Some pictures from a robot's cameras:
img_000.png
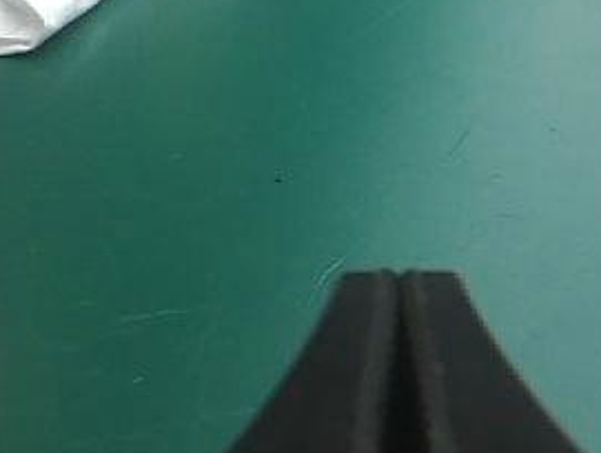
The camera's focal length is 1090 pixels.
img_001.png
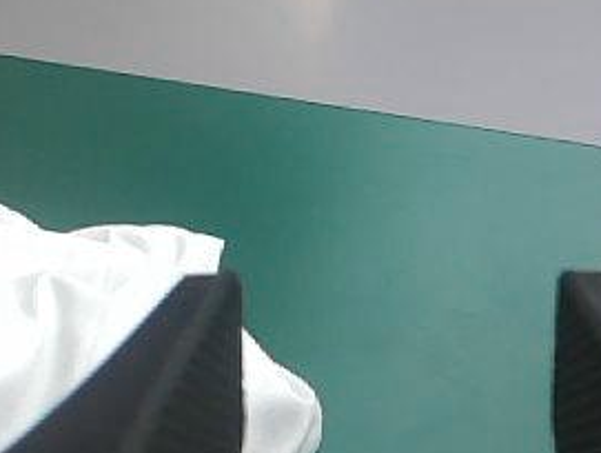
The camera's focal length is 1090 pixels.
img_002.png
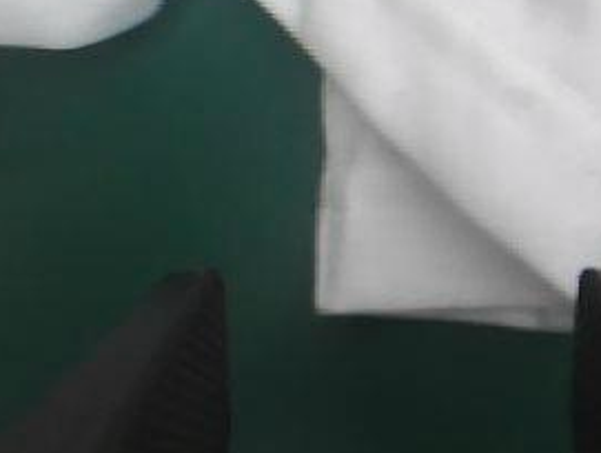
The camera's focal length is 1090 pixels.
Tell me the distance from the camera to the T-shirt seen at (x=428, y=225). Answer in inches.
It's 7 inches away.
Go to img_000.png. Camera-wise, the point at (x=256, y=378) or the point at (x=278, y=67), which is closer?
The point at (x=256, y=378) is closest.
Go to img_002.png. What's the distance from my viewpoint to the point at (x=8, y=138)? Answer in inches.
I'd say 7 inches.
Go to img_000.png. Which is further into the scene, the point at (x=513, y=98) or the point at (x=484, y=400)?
Looks like the point at (x=513, y=98).
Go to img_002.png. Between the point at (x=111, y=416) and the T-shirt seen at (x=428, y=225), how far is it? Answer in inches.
I get 3 inches.
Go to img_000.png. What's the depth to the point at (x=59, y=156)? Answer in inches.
Close to 17 inches.
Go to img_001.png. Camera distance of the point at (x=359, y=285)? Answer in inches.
Estimated at 25 inches.
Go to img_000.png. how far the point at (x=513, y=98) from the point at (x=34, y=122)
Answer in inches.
The distance is about 8 inches.
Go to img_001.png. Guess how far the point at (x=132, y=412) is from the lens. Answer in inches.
The point at (x=132, y=412) sits about 4 inches away.
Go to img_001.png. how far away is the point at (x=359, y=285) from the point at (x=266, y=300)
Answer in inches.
I'd say 2 inches.
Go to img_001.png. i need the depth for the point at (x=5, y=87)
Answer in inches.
Around 32 inches.
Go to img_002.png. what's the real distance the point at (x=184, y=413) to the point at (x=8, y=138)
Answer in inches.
Around 4 inches, point to point.
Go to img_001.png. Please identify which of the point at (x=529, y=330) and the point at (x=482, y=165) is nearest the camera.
The point at (x=529, y=330) sits closer.
